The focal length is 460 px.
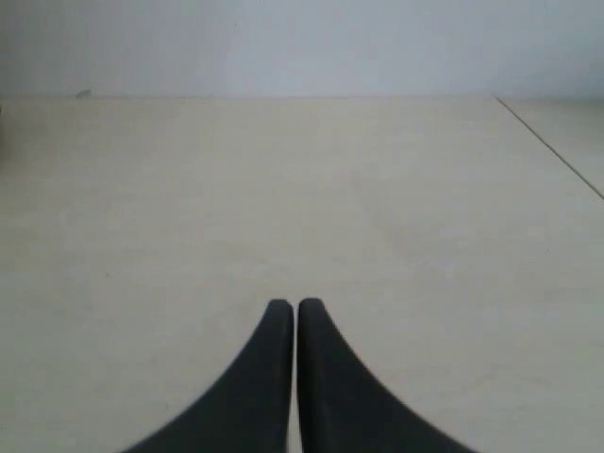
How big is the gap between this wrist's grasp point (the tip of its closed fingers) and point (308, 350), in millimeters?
29

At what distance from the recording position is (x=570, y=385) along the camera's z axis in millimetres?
302

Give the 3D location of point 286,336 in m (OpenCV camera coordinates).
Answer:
(-0.003, 0.026, 0.095)

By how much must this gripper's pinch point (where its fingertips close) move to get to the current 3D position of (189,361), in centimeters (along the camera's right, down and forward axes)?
(-7.3, 7.0, 18.8)

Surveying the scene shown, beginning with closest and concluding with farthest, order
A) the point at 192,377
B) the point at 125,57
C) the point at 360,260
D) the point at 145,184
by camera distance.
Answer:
the point at 192,377
the point at 360,260
the point at 145,184
the point at 125,57

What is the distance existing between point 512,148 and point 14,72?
645mm

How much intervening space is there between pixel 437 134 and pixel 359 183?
0.167 m

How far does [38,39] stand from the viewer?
0.591 meters

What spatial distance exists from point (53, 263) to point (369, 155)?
344 millimetres

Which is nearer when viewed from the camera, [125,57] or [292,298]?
[292,298]

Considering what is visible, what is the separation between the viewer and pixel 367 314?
346 millimetres

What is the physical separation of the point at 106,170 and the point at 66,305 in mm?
196

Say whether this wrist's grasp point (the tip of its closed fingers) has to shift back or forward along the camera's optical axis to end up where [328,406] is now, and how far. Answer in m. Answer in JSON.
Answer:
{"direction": "back", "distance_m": 0.049}

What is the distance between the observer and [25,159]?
1.685 ft

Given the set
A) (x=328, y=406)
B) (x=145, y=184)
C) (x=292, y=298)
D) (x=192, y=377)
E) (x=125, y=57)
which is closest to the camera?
(x=328, y=406)

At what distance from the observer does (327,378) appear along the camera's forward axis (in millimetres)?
80

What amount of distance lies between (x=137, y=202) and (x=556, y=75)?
601 millimetres

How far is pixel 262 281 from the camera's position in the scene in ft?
1.216

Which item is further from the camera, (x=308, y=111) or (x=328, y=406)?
(x=308, y=111)

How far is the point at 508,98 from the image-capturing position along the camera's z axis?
0.697 metres

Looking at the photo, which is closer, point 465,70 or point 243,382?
point 243,382

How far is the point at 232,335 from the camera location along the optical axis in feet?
1.072

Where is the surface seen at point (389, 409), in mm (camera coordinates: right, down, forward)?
(13, 30, 71)

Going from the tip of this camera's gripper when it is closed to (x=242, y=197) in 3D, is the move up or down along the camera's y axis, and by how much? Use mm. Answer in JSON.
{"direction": "up", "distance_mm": 42}

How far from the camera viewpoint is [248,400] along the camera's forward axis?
0.237 feet

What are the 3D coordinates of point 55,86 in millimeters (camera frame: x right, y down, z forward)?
(-330, -164, 633)
